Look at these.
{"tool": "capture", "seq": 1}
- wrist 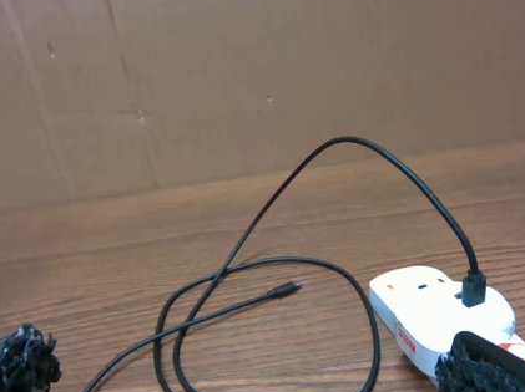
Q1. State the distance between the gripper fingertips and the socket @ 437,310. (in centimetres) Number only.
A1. 21

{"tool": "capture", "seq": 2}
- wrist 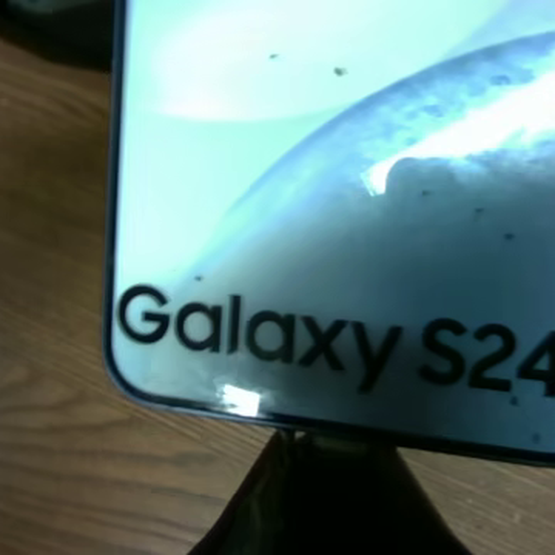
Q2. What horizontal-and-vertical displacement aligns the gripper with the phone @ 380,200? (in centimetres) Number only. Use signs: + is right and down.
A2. (0, -5)

